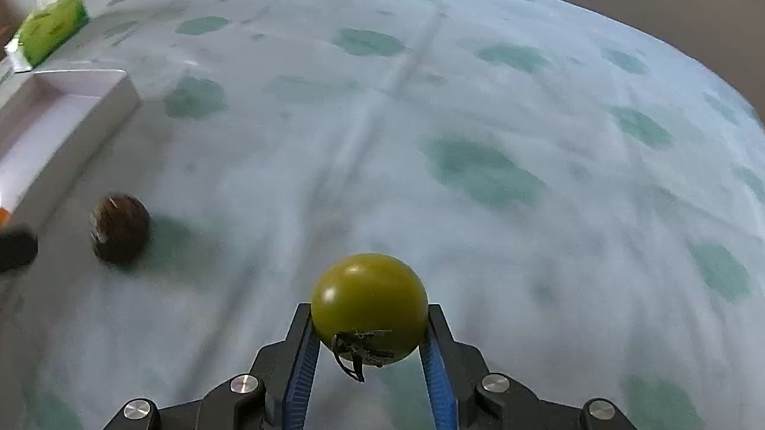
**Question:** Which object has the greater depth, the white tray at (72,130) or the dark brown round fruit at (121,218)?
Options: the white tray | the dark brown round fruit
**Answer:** the white tray

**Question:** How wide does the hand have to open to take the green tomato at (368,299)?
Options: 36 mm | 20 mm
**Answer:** 36 mm

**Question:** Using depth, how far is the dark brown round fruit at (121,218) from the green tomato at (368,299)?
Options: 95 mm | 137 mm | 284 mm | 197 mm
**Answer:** 137 mm

